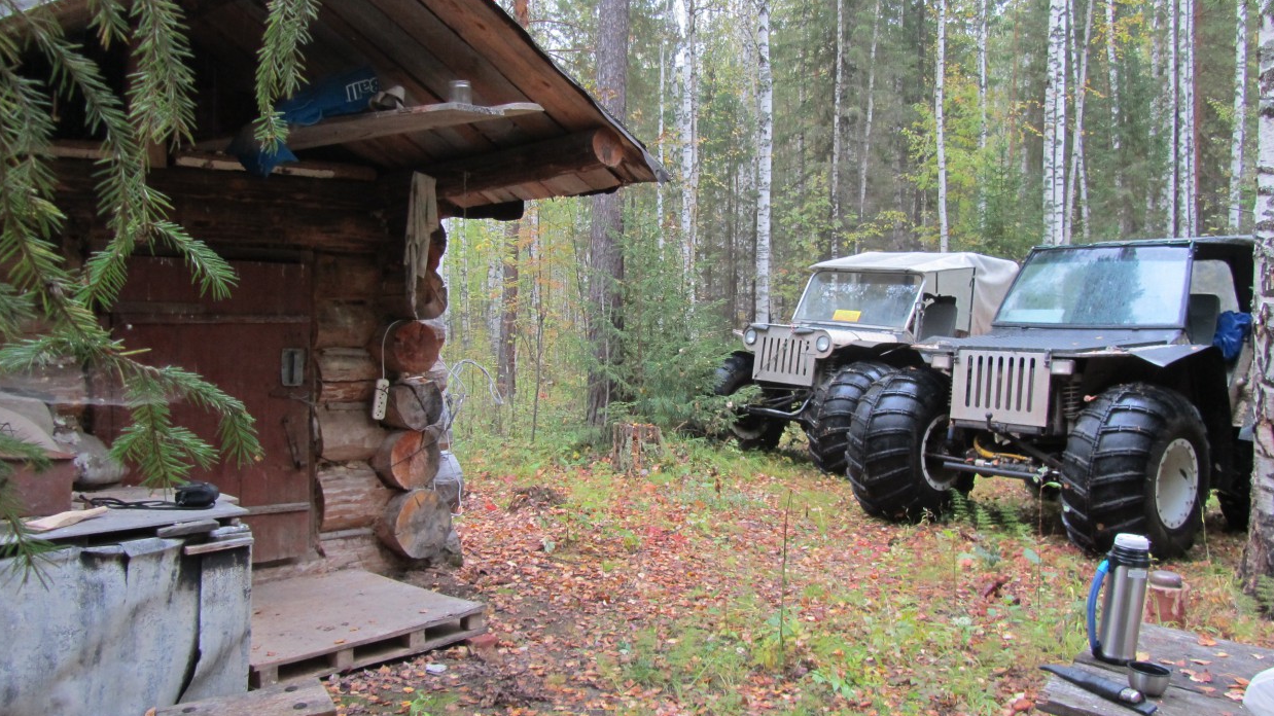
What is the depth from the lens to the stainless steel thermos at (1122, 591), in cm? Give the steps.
Edge pixels: (1126, 533), (1106, 661)
Real span across the view ≈ 36.4 cm
Span in the image = √((1126 - 1106)² + (661 - 533)²) = 130 px
Focal length ≈ 920 px
Distance from the camera = focal length · real span / span in the image = 920 · 36.4 / 130 = 257.6 cm
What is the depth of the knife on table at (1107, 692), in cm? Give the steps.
Edge pixels: (1046, 664), (1156, 710)
Real span across the view ≈ 31.4 cm
Span in the image = √((1156 - 1046)² + (710 - 664)²) = 119 px
Distance from the camera = focal length · real span / span in the image = 920 · 31.4 / 119 = 242.8 cm
